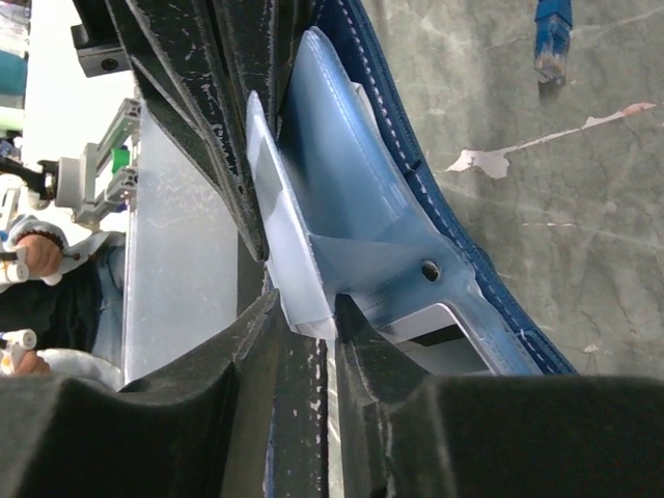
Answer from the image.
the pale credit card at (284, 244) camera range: 0.13 m
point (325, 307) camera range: 0.11 m
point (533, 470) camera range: 0.03 m
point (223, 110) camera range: 0.12 m
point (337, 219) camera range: 0.13 m
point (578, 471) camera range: 0.03 m
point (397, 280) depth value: 0.12 m
